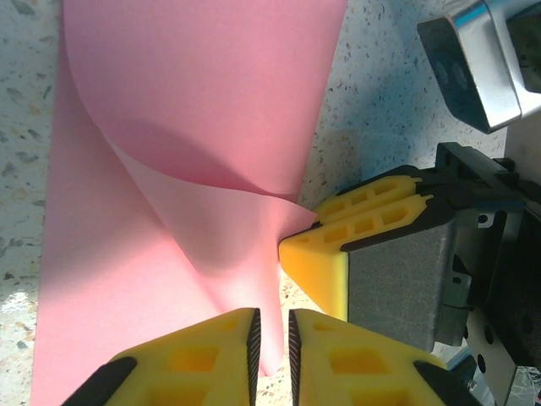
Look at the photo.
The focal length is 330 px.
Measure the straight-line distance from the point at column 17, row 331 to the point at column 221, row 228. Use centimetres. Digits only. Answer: 6.9
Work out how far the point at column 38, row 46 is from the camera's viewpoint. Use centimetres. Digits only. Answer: 8.1
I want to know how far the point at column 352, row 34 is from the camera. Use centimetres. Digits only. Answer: 14.4
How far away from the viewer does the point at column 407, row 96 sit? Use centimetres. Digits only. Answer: 18.2
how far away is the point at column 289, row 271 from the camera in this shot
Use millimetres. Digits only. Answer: 146
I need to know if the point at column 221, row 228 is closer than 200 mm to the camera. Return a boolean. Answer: true
